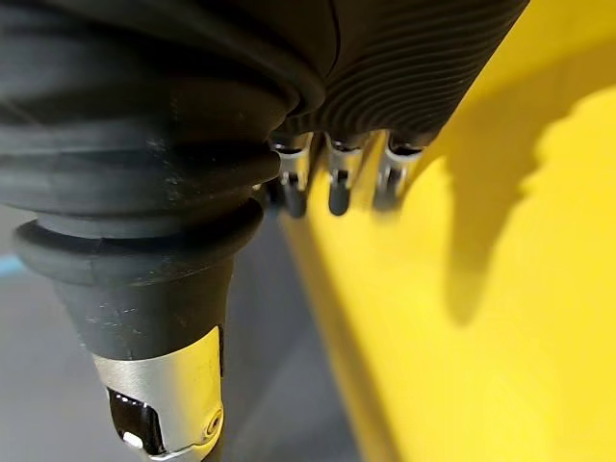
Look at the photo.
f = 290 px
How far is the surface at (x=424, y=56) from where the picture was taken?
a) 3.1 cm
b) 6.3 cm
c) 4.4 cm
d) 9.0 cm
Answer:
b) 6.3 cm
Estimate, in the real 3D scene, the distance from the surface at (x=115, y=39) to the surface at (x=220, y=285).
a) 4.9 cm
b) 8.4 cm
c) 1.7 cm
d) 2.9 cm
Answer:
a) 4.9 cm
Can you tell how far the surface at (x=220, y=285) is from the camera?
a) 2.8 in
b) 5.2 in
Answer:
a) 2.8 in
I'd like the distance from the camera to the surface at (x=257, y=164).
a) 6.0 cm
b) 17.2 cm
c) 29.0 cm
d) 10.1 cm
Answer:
a) 6.0 cm
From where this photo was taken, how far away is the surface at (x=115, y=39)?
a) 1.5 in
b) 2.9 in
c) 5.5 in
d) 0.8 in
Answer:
a) 1.5 in
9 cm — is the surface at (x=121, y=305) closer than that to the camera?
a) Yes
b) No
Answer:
a) Yes
